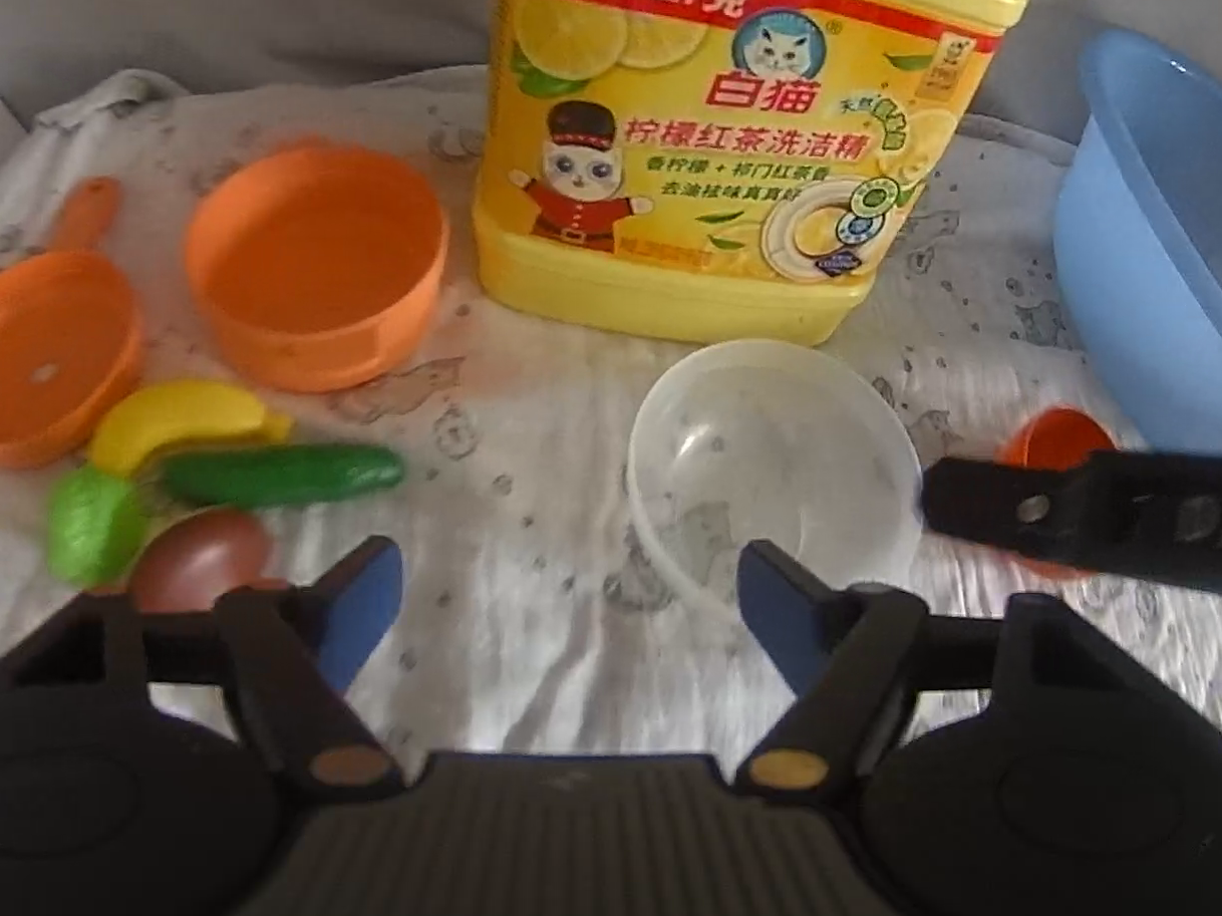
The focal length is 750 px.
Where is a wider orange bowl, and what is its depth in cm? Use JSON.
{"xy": [318, 257], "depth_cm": 26.2}
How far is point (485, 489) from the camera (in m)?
0.228
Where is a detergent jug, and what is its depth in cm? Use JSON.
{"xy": [761, 79], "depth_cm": 18.5}
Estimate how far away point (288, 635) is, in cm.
8.5
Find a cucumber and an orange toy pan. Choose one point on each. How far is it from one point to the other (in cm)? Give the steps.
Cucumber: at (285, 474), depth: about 21.1 cm
Orange toy pan: at (34, 358), depth: about 22.8 cm
Offset in the image plane: about 12.0 cm
Depth offset = 22.8 - 21.1 = 1.7 cm
Total distance = sqrt(offset in the image plane^2 + depth offset^2) = sqrt(12.0^2 + 1.7^2) = 12.1 cm
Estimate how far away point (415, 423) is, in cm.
23.7
